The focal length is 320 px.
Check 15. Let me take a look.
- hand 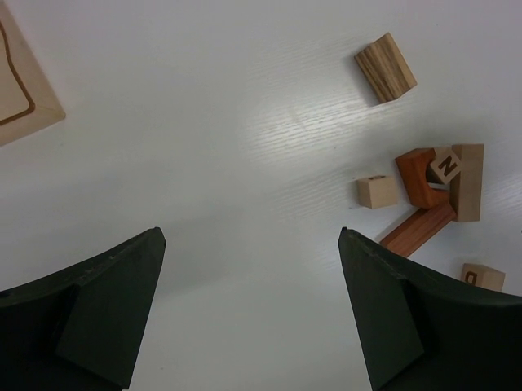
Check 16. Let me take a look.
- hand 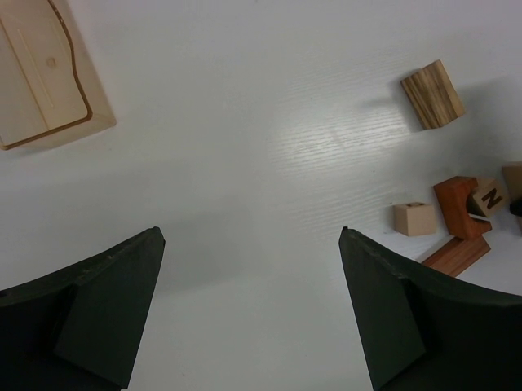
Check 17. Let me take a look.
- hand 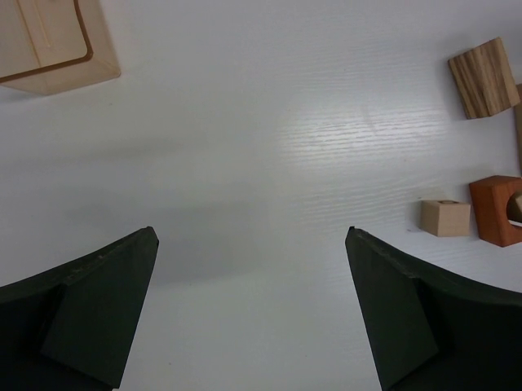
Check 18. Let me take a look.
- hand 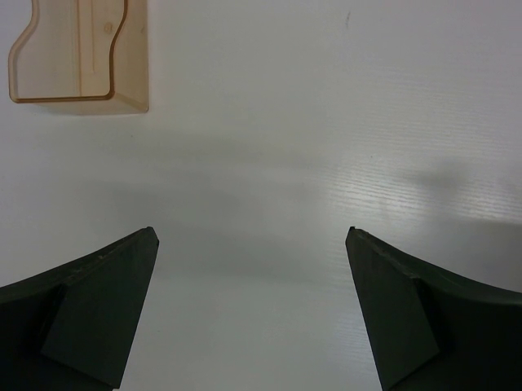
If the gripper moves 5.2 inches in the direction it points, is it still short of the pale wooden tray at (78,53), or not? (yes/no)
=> Yes.
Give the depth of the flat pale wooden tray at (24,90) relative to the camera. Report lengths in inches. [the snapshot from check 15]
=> 9.5 inches.
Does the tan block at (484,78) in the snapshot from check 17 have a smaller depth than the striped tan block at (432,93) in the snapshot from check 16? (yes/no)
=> Yes.
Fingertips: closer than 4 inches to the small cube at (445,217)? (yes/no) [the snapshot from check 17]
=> No.
